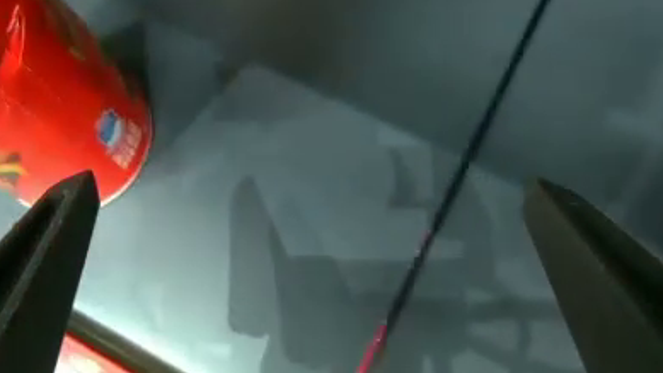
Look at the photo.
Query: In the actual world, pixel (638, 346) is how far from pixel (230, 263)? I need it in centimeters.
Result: 15.7
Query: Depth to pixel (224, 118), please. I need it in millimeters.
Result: 237
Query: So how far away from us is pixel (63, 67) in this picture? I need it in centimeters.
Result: 15.6
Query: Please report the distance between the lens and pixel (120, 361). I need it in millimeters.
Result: 213
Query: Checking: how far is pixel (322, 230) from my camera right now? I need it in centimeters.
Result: 22.4
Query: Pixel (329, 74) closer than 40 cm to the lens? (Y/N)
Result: Y
